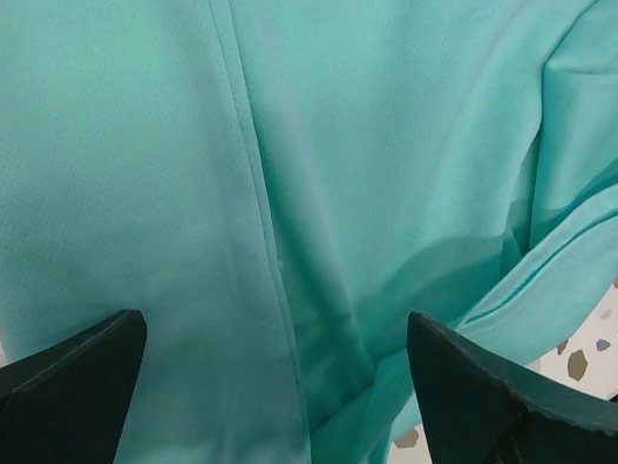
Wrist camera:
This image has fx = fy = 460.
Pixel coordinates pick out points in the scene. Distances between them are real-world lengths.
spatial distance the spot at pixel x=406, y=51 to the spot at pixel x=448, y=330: 10.5 centimeters
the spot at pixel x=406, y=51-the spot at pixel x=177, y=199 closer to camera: the spot at pixel x=177, y=199
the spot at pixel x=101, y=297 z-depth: 14.0 centimeters
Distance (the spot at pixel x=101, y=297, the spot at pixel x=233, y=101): 7.4 centimeters
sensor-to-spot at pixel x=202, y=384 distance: 15.8 centimeters
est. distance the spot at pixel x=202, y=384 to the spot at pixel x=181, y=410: 1.1 centimeters
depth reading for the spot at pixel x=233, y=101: 14.6 centimeters
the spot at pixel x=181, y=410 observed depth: 15.5 centimeters
